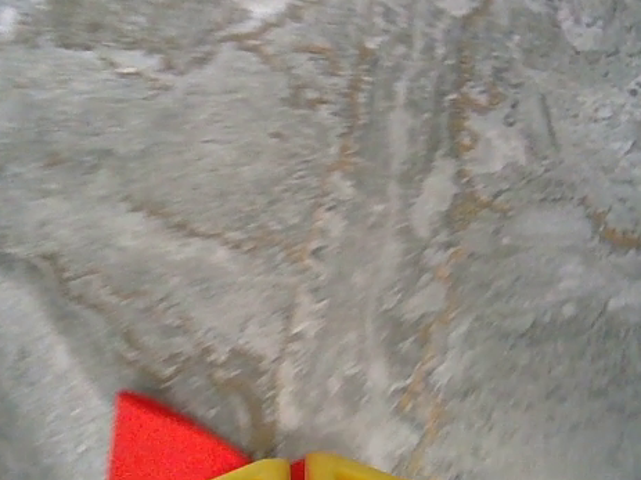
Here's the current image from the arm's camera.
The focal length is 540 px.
between pixel (193,67) and pixel (7,340) which is further from camera
Answer:
Pixel (7,340)
between pixel (400,179) and pixel (43,226) which is further from camera
Answer:
Pixel (43,226)
between pixel (283,13) and pixel (576,466) which is further from camera
Answer:
Pixel (283,13)
I'd like the distance from the camera to pixel (598,345). Spell it out.
Answer:
Ten centimetres
